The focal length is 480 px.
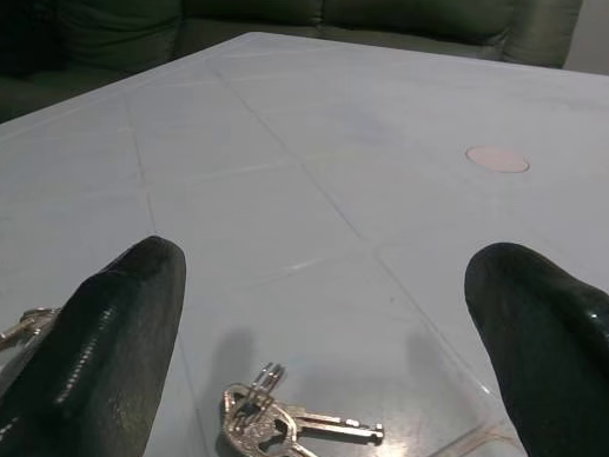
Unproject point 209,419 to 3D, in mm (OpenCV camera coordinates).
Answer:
(-33, 65, 161)

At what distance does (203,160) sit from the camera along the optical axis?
343 millimetres

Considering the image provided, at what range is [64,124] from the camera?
379 millimetres

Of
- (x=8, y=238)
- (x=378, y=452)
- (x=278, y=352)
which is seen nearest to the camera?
(x=378, y=452)

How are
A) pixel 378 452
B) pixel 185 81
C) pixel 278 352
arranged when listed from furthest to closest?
pixel 185 81
pixel 278 352
pixel 378 452

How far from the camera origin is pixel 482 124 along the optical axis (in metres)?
0.467

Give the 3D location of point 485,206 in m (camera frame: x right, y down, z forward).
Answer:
(0.119, -0.014, 0.318)

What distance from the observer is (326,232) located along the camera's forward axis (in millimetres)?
273

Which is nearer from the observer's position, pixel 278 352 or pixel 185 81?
pixel 278 352

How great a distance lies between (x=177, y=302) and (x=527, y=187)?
0.317 metres

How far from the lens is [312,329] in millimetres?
204

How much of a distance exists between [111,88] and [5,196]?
8.94 inches

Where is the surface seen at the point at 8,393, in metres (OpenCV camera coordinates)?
(-0.035, 0.019, 0.055)

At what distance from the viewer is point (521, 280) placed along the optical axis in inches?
3.32

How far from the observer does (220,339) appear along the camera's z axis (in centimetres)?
19.4

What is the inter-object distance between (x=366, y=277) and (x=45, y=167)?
226 mm

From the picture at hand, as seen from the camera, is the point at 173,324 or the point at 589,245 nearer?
the point at 173,324

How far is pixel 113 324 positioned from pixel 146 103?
418mm

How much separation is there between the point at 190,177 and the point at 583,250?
0.806 ft

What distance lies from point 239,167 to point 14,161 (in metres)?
0.151

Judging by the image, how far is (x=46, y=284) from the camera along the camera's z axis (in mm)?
213

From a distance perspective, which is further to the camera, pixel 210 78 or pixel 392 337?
pixel 210 78

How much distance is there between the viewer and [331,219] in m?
0.286
